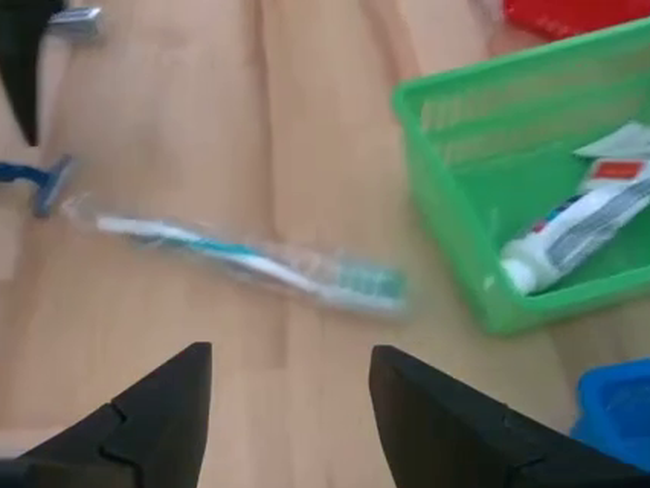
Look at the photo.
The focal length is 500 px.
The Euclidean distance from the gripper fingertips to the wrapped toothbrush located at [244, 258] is 5.0 inches.
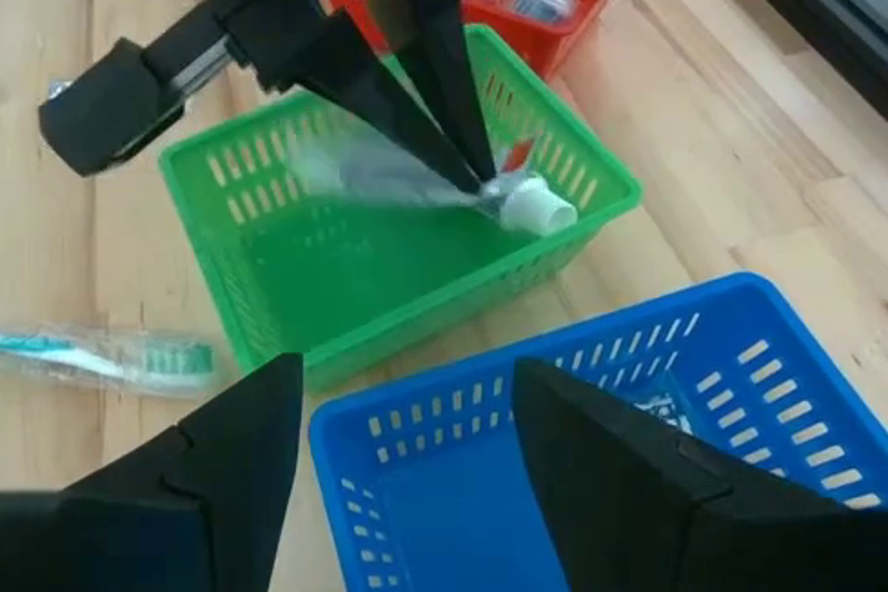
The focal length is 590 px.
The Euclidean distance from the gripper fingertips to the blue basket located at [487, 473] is 4.8 inches.
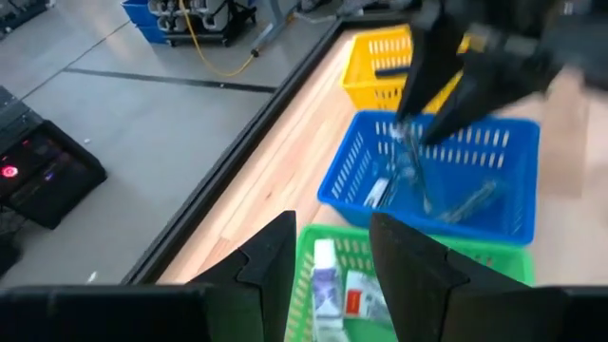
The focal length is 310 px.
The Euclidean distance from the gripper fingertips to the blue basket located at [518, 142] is 8.7 inches.
